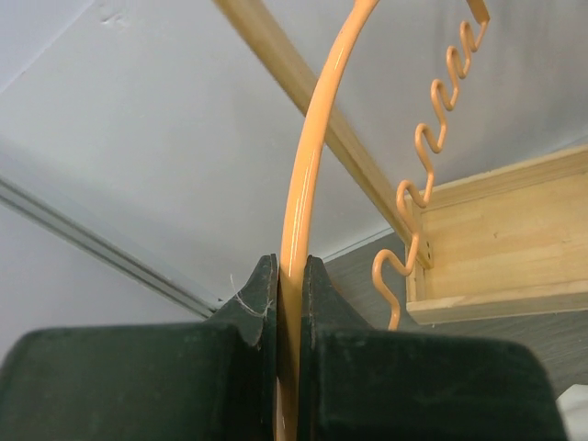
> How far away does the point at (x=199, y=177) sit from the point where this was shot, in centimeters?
Approximately 63.3 cm
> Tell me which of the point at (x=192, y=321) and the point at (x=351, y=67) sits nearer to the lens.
The point at (x=351, y=67)
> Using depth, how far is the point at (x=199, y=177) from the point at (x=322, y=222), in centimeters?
Approximately 25.1 cm
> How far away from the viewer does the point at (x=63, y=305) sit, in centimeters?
Approximately 62.6 cm
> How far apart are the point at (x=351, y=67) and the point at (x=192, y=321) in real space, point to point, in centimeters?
Approximately 66.5 cm
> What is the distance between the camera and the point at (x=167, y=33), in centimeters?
Approximately 47.0 cm
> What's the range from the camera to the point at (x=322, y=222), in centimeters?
Approximately 72.1 cm
